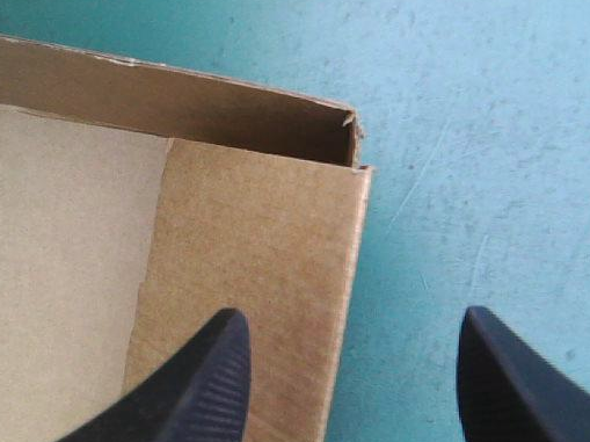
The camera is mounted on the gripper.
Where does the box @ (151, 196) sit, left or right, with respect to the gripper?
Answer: Left
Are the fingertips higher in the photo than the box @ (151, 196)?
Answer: No
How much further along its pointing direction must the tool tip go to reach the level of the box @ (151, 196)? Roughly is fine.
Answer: 16 cm
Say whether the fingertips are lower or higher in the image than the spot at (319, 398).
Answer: Higher
